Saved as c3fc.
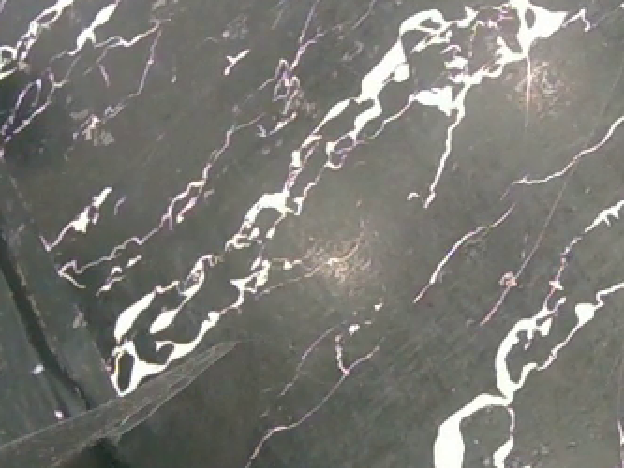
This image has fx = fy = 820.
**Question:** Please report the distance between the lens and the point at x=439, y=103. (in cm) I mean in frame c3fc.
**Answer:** About 33.6 cm.

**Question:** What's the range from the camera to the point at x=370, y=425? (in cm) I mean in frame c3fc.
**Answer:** About 30.8 cm.

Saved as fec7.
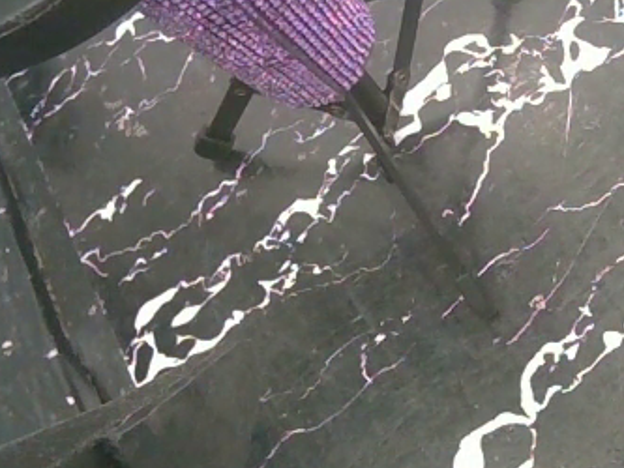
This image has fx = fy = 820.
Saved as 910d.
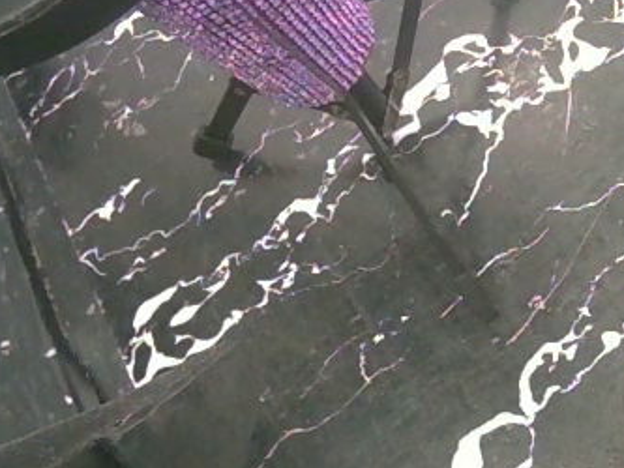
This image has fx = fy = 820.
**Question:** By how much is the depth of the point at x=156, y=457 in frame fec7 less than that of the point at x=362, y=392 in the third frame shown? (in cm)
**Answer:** 21.2 cm.

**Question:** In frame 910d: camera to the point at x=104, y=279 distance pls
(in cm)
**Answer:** About 41.1 cm.

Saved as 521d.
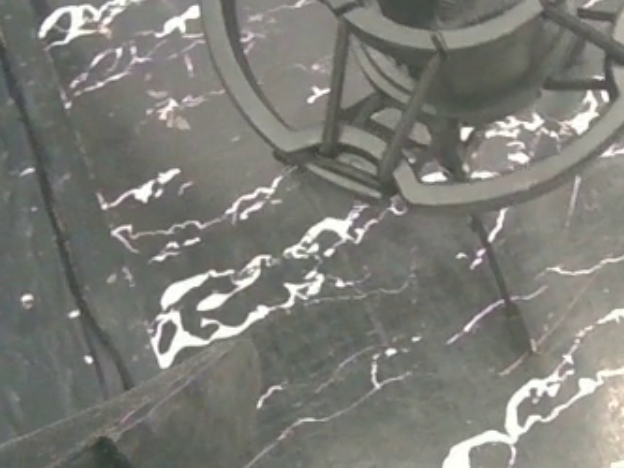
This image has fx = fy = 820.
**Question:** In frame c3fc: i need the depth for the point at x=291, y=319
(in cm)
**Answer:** About 34.3 cm.

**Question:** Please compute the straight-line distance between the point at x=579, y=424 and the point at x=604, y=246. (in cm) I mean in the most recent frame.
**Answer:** About 8.7 cm.

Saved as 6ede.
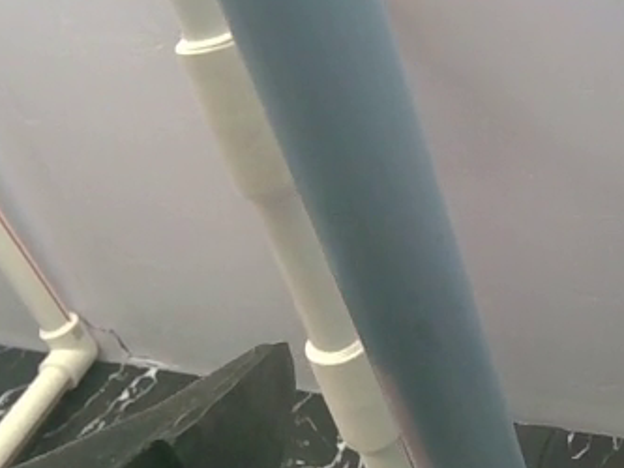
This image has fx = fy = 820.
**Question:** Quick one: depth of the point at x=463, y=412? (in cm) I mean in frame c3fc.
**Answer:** About 28.9 cm.

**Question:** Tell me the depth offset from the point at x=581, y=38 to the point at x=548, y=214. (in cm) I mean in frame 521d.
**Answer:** About 24.3 cm.

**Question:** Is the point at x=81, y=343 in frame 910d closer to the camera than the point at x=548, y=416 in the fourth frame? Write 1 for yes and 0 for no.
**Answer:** 0

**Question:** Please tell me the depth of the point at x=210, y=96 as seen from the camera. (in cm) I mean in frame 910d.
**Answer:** About 42.2 cm.

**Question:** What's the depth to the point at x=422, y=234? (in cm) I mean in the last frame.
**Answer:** About 13.8 cm.

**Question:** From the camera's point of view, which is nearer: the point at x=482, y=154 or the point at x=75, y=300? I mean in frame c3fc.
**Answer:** The point at x=482, y=154.

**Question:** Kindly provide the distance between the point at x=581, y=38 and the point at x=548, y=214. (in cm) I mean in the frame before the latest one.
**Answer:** About 25.3 cm.

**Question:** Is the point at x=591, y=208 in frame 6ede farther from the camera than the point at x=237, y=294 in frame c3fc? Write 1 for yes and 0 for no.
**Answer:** 1

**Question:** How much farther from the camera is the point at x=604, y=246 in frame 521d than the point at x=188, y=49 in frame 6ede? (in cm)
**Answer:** 6.4 cm.

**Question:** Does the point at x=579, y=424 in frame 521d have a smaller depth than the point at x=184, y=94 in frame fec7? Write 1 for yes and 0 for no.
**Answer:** 1

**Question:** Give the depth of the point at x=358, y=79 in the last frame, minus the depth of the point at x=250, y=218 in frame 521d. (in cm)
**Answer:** -31.4 cm.

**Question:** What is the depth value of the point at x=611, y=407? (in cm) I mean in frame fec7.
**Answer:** About 27.2 cm.

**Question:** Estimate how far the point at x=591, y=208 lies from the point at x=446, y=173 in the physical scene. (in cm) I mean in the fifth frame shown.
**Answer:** About 8.6 cm.

